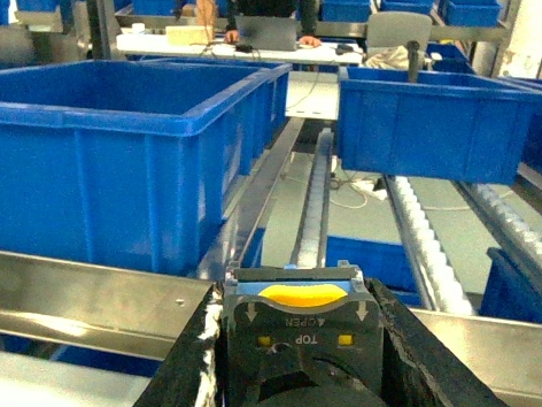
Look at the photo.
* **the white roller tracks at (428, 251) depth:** 0.677 metres.
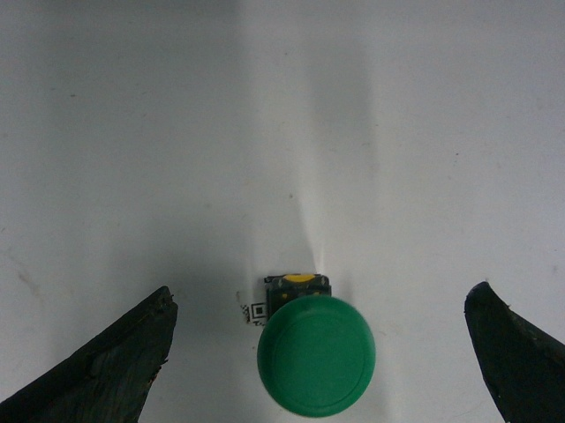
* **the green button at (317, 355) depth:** 0.110 metres.
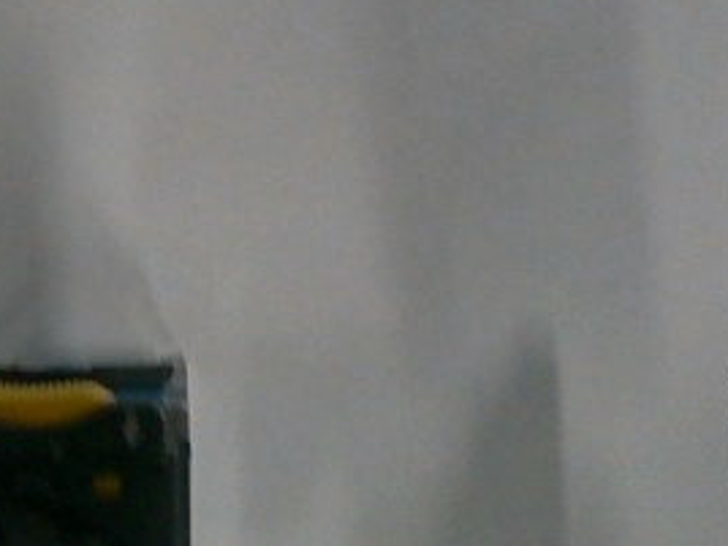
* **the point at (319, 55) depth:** 0.120 metres.
